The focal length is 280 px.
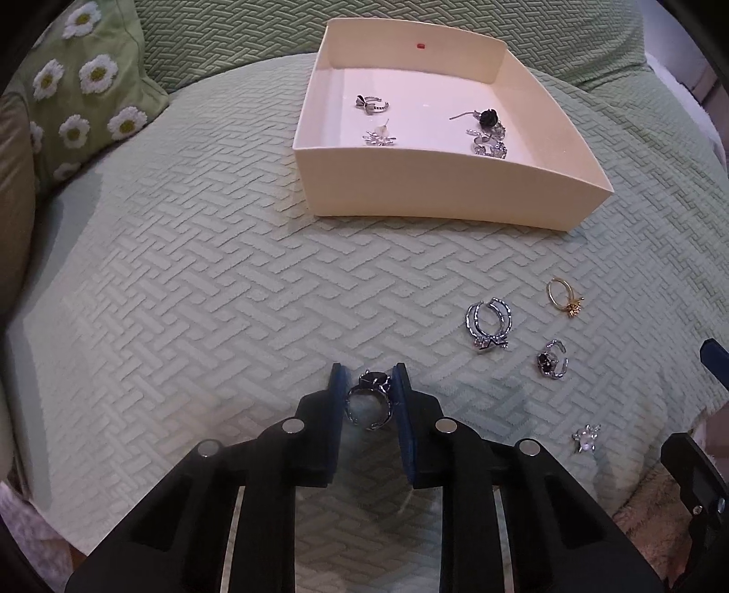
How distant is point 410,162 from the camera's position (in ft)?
0.341

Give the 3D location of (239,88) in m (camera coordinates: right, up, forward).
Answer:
(-0.121, 0.209, 0.194)

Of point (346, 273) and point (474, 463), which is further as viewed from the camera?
point (346, 273)

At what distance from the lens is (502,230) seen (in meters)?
0.146

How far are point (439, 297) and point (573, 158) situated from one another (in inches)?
5.36

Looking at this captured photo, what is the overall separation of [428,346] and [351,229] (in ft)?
0.232

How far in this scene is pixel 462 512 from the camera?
47mm

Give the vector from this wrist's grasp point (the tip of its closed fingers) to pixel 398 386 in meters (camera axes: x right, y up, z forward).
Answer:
(0.014, 0.003, -0.027)

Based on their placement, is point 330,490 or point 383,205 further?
point 383,205

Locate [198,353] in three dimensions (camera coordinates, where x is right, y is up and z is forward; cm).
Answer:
(-8.2, -2.6, 12.1)

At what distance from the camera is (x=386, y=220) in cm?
14.5

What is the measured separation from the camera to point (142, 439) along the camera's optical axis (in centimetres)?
10.5

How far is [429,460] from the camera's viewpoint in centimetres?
6.7

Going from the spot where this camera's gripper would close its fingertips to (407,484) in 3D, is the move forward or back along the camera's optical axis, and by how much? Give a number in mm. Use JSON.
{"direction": "back", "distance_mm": 23}

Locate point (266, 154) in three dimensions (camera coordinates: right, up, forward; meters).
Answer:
(-0.064, 0.098, 0.160)

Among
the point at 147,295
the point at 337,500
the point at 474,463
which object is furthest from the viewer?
the point at 147,295

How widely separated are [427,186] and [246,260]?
9.7cm

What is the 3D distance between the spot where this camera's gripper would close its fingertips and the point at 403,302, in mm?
40

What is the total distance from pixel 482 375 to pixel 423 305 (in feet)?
0.148

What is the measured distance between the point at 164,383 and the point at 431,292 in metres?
0.147

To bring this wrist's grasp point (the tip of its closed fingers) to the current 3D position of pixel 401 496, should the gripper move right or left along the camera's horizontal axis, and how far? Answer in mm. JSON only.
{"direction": "right", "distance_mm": 18}

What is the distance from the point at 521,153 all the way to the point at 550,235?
0.076 meters

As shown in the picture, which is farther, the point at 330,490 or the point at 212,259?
the point at 212,259

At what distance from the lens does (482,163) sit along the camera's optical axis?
0.332ft

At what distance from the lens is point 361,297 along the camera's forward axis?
0.433 ft

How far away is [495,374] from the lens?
123 mm

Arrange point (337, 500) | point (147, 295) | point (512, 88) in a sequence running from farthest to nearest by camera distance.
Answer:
point (512, 88)
point (147, 295)
point (337, 500)
